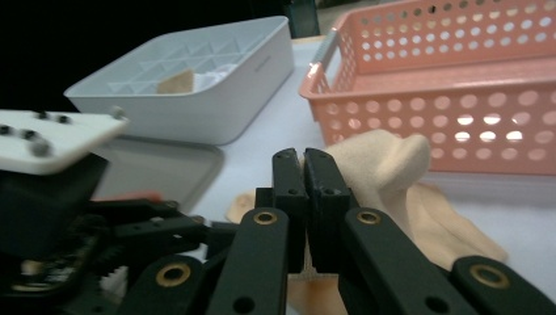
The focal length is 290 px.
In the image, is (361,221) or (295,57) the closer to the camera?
(361,221)

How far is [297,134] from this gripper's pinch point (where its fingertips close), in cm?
21.9

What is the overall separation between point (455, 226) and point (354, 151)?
124mm

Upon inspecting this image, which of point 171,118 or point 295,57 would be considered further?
point 295,57

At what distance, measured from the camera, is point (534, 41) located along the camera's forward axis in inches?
12.10

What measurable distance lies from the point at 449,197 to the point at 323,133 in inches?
4.24

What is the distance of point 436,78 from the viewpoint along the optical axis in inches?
13.17

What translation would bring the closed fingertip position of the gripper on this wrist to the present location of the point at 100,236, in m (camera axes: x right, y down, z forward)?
(-0.084, 0.028, 0.009)

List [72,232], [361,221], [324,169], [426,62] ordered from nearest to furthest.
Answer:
1. [361,221]
2. [324,169]
3. [72,232]
4. [426,62]

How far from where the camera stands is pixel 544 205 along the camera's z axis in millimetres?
188

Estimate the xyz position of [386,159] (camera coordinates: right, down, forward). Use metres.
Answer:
(0.047, 0.001, 0.123)

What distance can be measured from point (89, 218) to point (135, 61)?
0.489 meters

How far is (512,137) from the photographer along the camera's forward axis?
19.3 centimetres

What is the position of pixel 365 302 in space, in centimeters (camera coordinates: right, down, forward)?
(2.0, 3.3, 6.5)

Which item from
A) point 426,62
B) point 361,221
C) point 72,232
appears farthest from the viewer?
point 426,62

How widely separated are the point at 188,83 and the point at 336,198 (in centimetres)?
31.9

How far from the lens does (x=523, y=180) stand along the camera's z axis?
0.676ft

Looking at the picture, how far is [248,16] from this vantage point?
147.4 centimetres

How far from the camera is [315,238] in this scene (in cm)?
7.8

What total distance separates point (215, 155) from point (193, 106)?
6.0 centimetres

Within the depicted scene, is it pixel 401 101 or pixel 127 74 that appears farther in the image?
pixel 127 74

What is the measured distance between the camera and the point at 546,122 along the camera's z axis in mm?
177

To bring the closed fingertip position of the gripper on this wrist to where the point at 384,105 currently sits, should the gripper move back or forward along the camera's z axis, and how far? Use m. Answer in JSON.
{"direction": "forward", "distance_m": 0.092}

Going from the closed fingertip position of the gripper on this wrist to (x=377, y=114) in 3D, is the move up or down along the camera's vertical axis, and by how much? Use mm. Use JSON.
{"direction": "up", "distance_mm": 38}

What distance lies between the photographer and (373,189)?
0.118 metres

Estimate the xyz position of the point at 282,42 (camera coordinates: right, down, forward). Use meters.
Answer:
(0.008, -0.166, 0.414)

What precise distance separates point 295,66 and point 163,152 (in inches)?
10.10
